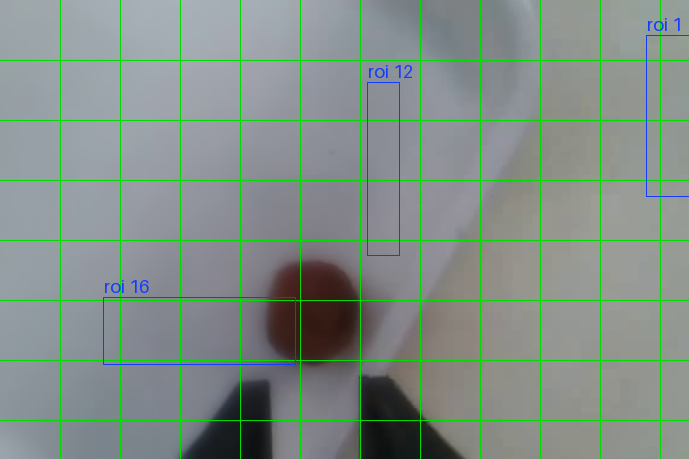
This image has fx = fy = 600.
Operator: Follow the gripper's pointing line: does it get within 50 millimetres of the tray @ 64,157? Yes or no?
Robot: no
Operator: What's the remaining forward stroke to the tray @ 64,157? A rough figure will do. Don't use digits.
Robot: sixty-six millimetres
